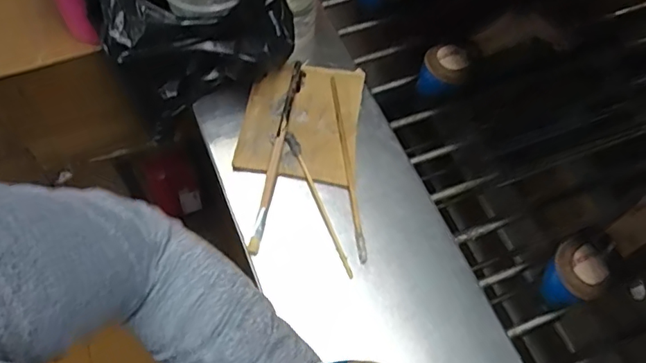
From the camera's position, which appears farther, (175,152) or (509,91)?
(175,152)

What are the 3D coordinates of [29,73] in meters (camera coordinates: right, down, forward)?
(-0.474, -0.174, 0.856)

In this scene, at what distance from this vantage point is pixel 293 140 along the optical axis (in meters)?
0.683

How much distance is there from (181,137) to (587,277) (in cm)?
84.5

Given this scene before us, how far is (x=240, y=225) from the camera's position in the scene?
0.612 metres

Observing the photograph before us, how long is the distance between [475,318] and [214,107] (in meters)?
0.427

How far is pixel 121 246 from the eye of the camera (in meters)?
0.286

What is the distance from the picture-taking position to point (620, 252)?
619 millimetres

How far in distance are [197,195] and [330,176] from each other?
697mm

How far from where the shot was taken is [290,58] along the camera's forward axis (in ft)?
2.461

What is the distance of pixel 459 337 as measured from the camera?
58.3 cm

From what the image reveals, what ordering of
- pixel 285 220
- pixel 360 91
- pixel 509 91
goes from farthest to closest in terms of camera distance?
pixel 509 91 > pixel 360 91 > pixel 285 220

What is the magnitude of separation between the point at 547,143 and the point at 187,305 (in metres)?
0.951

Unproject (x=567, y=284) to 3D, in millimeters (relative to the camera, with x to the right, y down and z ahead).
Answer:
(271, 114, 589)

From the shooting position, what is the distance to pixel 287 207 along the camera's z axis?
0.652m

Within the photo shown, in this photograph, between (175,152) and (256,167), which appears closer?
(256,167)

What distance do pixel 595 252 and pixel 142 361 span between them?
0.527m

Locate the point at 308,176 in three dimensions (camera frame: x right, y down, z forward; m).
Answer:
(-0.018, -0.007, 0.671)

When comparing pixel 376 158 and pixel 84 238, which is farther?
pixel 376 158

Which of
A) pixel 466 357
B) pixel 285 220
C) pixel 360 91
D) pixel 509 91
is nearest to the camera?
pixel 466 357

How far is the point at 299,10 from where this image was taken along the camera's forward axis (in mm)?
735

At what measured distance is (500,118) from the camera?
1054 mm

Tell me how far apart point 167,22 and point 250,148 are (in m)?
0.180
